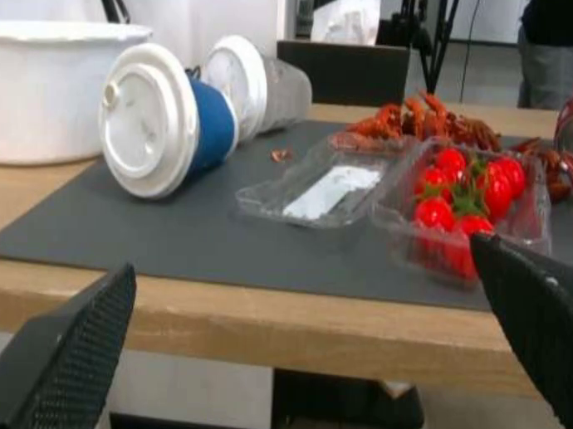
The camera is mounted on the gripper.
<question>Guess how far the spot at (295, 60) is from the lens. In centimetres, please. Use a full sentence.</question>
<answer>The camera sees the spot at (295, 60) at a depth of 70.2 centimetres.</answer>
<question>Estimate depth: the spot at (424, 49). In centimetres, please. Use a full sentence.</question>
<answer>Along the camera's viewing axis, the spot at (424, 49) is 202.8 centimetres out.</answer>
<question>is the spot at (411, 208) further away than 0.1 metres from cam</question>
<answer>yes</answer>
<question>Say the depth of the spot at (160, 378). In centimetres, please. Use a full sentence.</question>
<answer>Along the camera's viewing axis, the spot at (160, 378) is 107.9 centimetres out.</answer>
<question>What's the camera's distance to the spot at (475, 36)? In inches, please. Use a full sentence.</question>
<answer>In camera coordinates, the spot at (475, 36) has a depth of 95.4 inches.</answer>
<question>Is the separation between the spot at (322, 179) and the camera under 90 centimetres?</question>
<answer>yes</answer>
